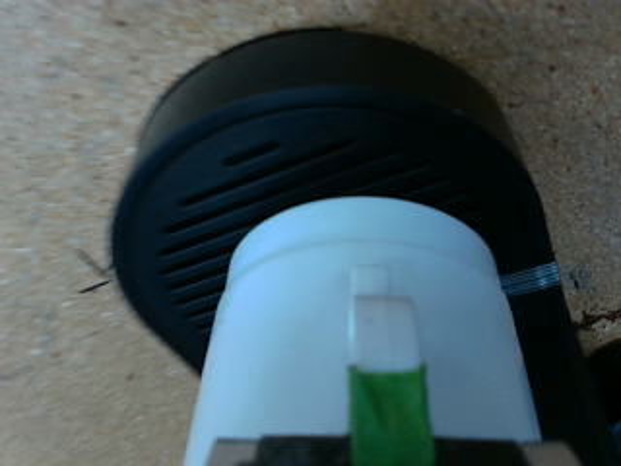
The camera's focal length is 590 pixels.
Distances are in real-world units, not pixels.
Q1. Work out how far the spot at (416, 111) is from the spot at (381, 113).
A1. 0.3 in

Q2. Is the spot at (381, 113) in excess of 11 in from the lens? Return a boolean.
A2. false

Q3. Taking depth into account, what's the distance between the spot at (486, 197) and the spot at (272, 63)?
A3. 2.4 in

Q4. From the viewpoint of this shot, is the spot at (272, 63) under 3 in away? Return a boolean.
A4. false

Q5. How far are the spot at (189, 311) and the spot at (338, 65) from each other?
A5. 3.4 in

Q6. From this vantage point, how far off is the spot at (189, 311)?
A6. 7.0 in

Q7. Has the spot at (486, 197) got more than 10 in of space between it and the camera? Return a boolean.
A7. false

